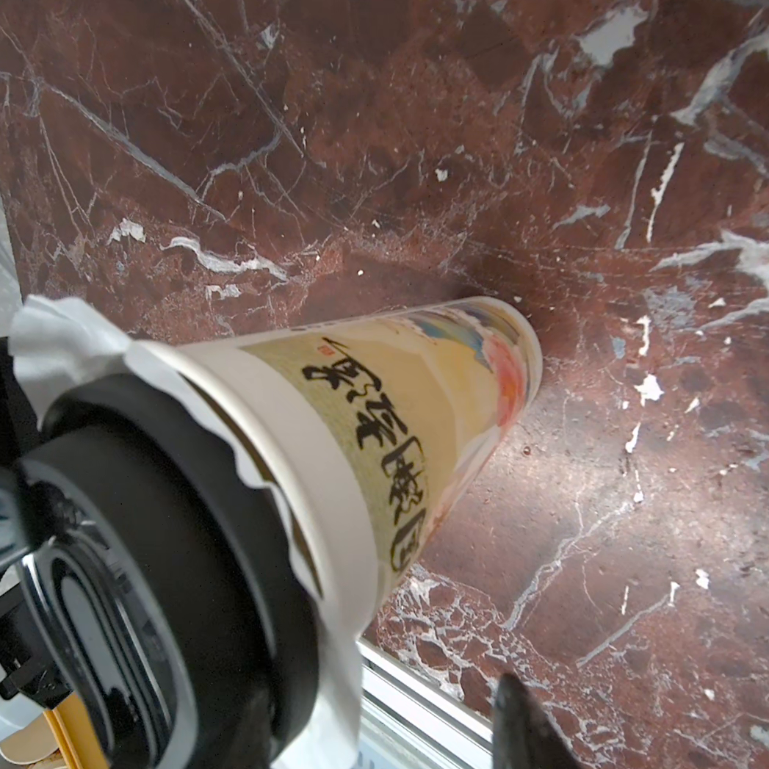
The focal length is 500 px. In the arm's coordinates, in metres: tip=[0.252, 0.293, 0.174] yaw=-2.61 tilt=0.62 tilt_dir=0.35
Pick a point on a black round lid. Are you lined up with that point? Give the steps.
Black round lid: at (179, 517)
Where the gripper would land if lowered vertically: (383, 691)
Gap right in the image: about -0.033 m
Gap up in the image: about 0.033 m
Image right, in the arm's axes = (cos(yaw), sin(yaw)) = (cos(-2.61), sin(-2.61)) = (-0.862, -0.507)
Image up, in the arm's axes = (-sin(yaw), cos(yaw)) = (0.507, -0.862)
Move = gap right * image right + gap up * image up = -0.033 * (-0.862, -0.507) + 0.033 * (0.507, -0.862) = (0.045, -0.012) m
Target = tip + move = (0.252, 0.293) + (0.045, -0.012) = (0.297, 0.281) m
Length of the move = sqrt(0.045^2 + (-0.012)^2) = 0.047 m
Lined up (within 0.02 m)? 0.047 >= 0.02, so no
